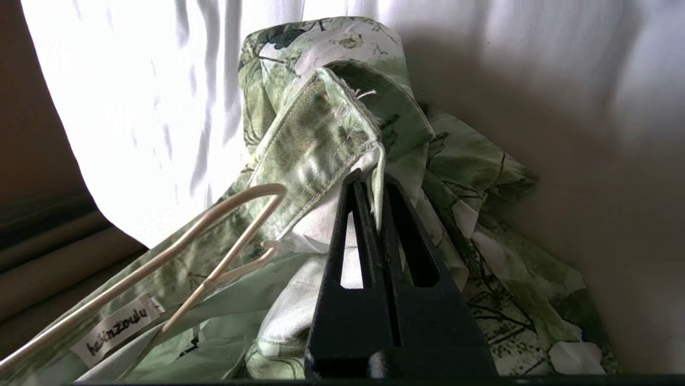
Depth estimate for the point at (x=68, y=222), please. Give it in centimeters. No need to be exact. ~113 cm
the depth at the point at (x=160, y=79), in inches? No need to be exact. ~14 in
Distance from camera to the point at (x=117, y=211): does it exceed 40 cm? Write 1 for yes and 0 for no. 1
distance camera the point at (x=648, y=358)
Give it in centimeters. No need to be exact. ~18 cm
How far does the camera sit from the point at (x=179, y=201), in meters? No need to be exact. ~0.44 m
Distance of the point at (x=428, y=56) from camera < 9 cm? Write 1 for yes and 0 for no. 0
